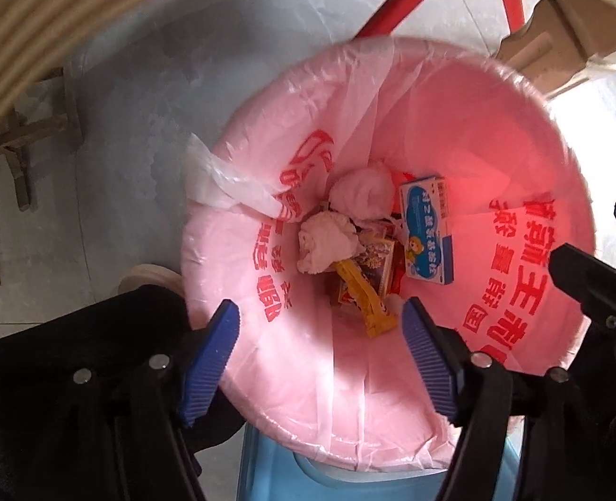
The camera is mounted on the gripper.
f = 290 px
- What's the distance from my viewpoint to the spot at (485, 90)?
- 12.5cm.
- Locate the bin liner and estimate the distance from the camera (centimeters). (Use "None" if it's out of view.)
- (323, 381), 19.6cm
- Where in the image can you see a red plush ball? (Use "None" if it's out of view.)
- None
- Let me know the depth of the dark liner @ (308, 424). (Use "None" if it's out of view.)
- None
